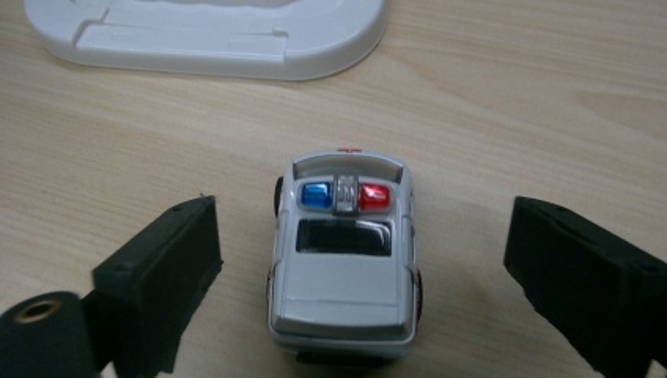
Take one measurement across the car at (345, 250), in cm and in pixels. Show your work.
Actual span: about 5.9 cm
Edge pixels: (342, 355), (349, 148)
Span in pixels = sqrt((349 - 342)^2 + (355 - 148)^2) = 207 px
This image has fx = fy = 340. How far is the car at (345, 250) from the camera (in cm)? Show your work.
Distance from the camera = focal length * actual span / span in pixels = 340 * 5.9 / 207 = 9.7 cm
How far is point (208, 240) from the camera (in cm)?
8.2
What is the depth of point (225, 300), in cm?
10.9
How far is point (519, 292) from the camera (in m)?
0.107
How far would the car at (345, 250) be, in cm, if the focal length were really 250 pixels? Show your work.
Distance from the camera = focal length * actual span / span in pixels = 250 * 5.9 / 207 = 7.1 cm
